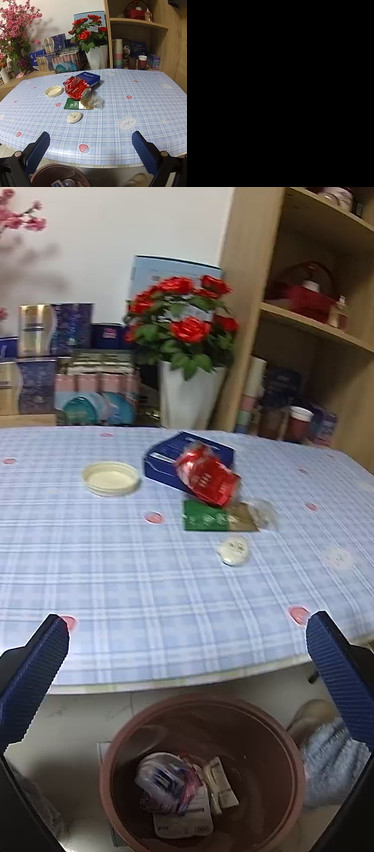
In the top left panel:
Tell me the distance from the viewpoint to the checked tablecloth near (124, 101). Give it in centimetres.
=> 39.1
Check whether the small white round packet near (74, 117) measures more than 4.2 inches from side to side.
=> No.
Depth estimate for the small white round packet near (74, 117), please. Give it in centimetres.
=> 33.1
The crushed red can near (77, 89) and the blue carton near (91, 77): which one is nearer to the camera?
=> crushed red can
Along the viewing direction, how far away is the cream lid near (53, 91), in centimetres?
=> 51.3
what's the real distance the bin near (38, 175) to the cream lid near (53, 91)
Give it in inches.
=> 16.8
